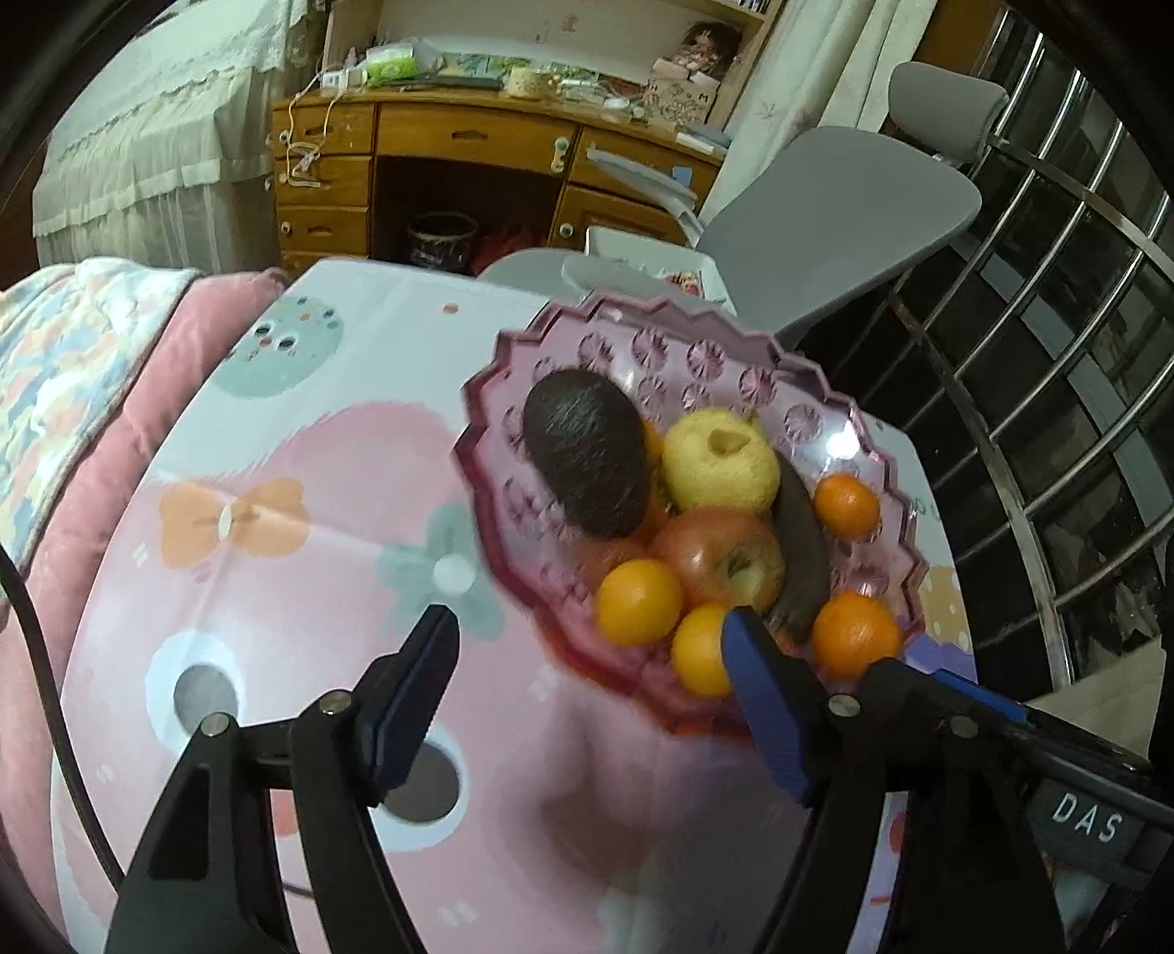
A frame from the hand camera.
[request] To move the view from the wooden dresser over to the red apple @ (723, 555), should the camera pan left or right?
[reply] right
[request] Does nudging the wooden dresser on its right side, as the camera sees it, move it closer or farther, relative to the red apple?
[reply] farther
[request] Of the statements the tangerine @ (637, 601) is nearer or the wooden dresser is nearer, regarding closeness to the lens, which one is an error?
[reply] the wooden dresser is nearer
